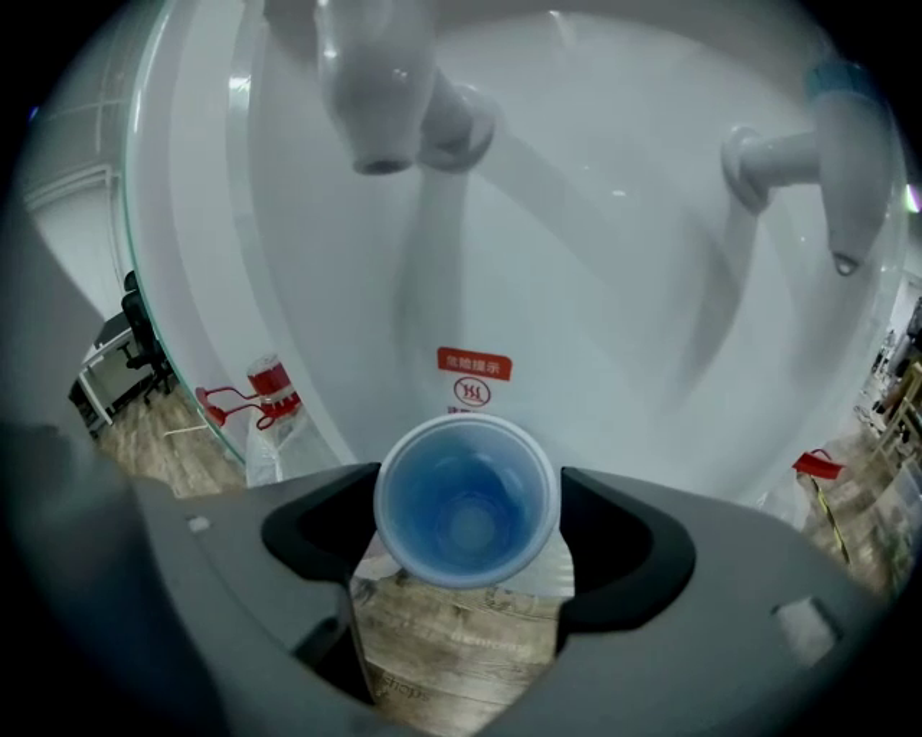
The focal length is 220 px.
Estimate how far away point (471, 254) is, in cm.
7.1
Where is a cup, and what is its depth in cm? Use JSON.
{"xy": [468, 490], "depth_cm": 10.2}
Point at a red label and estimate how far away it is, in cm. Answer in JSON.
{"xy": [453, 359], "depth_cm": 9.6}
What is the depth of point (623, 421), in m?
0.084
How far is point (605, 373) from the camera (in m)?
0.077
